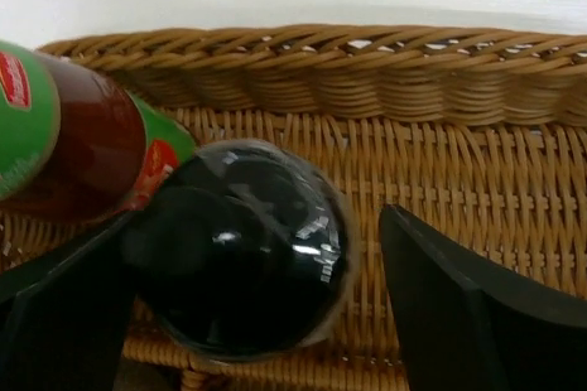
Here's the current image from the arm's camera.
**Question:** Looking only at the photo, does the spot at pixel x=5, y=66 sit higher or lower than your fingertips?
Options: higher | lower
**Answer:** higher

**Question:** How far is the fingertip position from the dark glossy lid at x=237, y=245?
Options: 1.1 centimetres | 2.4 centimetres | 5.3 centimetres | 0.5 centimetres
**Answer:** 5.3 centimetres

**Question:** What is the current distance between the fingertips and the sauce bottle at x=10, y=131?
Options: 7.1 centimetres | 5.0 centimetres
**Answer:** 7.1 centimetres

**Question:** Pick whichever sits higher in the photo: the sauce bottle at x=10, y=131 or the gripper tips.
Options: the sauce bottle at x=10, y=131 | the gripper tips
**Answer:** the sauce bottle at x=10, y=131

